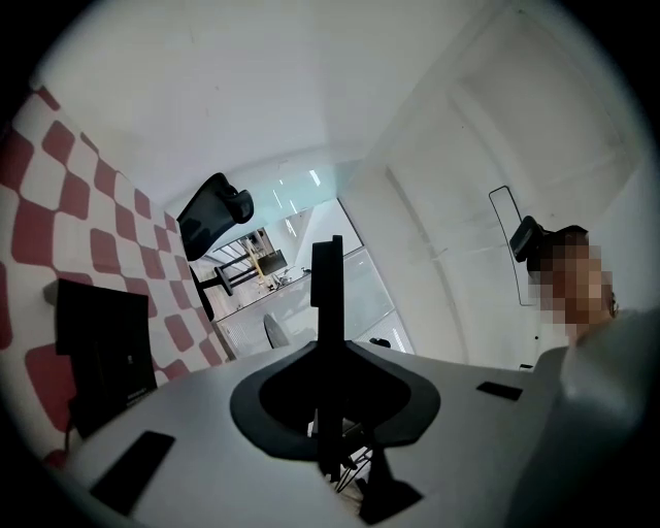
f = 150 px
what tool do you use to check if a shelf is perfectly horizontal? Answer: a spirit level
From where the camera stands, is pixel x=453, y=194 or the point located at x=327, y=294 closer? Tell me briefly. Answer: I'd say the point located at x=327, y=294.
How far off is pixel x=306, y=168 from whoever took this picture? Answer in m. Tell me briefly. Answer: It's roughly 1.38 metres from the lens.
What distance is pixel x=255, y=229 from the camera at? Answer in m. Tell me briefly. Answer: The depth is 1.99 metres.
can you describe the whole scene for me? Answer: it's a wide, tilted view of an office space with white walls and a red and white checkered pattern on the left. a pale desk with black items on it fills the bottom, and a person with a pixelated face is at the right. a black chair and a glassy area with more furniture can be seen further back.
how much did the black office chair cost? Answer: can't tell from the photo
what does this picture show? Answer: a fisheye view of an office with a pale desk, a black monitor, an office chair and a person whose face is blurred out.
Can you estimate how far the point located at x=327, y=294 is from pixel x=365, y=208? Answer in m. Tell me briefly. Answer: About 2.41 metres.
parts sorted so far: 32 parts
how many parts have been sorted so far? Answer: 32 parts
